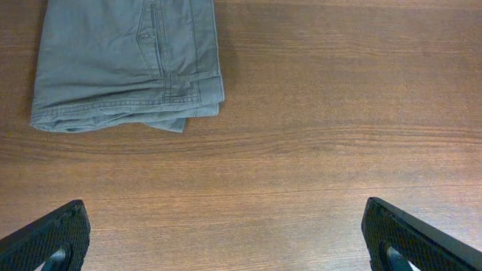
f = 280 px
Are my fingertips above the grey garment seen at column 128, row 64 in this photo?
No.
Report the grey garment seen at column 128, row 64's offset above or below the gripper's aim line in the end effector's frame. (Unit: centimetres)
The gripper should go 5.2 centimetres down.
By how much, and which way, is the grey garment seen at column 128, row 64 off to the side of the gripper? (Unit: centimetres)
15.5 centimetres left, more or less.
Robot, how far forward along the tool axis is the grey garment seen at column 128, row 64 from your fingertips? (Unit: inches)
Around 14.1 inches forward.
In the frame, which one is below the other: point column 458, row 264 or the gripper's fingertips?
In the frame, point column 458, row 264 is below the gripper's fingertips.
